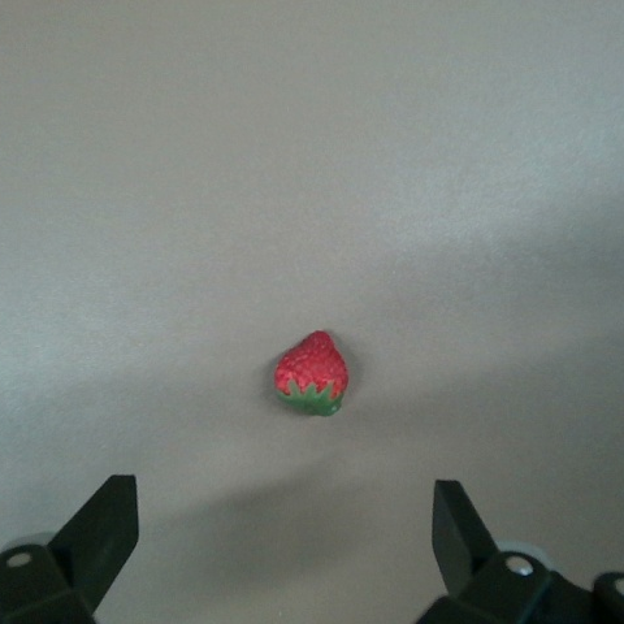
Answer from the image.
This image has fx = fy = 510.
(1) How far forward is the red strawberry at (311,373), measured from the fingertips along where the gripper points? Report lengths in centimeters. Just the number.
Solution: 4.5
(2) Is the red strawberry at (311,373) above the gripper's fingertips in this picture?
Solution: Yep.
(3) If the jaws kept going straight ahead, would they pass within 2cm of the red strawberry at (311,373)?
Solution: Nope.
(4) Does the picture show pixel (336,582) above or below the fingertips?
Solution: Below.
